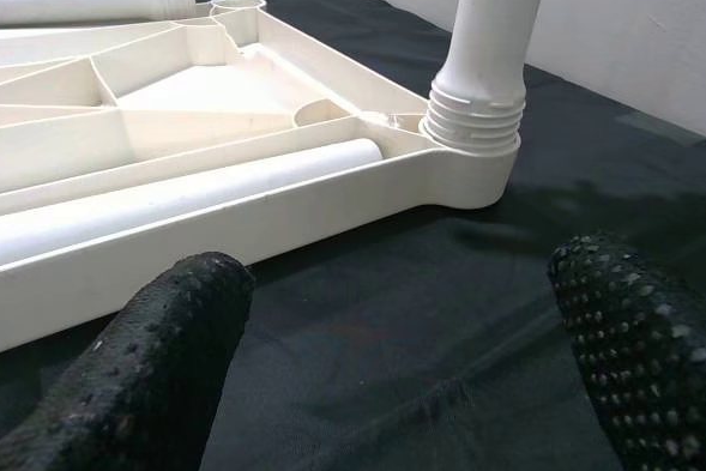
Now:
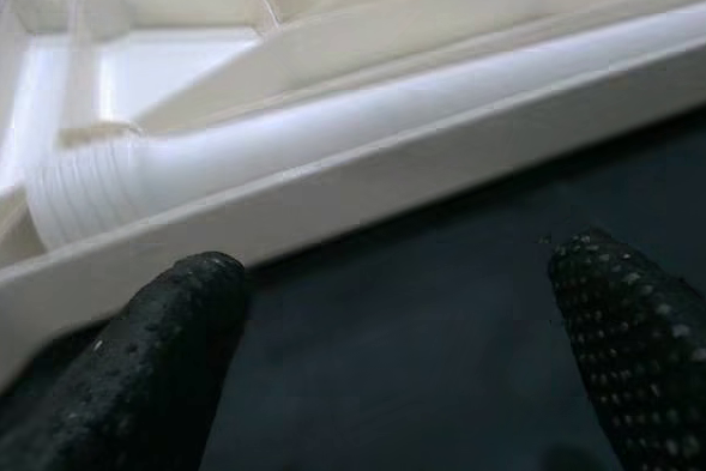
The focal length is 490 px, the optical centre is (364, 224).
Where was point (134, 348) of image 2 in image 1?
on the gripper
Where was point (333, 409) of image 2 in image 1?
out of view
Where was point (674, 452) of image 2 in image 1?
on the gripper
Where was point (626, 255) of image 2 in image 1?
on the gripper
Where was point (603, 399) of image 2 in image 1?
on the gripper
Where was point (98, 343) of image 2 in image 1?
on the gripper
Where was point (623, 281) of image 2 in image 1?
on the gripper
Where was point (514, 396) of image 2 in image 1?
out of view
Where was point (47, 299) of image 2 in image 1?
out of view
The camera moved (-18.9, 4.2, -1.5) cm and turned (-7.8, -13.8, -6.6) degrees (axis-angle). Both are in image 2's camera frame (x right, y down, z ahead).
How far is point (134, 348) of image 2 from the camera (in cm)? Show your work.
Same point in image 1: it moves with the camera, so can't triangulate
Estimated depth ≈ 6.3 cm
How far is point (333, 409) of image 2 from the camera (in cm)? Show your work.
Same point in image 1: out of view, so can't triangulate
Estimated depth ≈ 14.5 cm
